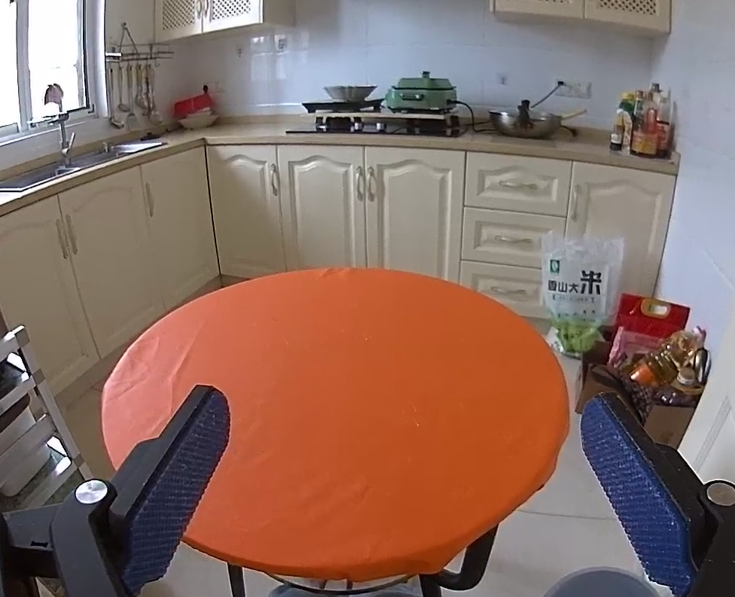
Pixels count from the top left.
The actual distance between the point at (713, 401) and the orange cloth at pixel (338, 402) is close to 0.7 m.
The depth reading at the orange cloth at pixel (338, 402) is 0.5 m.
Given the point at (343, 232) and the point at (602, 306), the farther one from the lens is the point at (343, 232).
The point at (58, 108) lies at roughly 1.7 m from the camera.
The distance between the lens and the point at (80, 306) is 1.5 m.
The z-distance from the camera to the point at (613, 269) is 1.6 m.
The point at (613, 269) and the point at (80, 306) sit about 2.0 m from each other.
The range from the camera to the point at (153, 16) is 2.1 m.
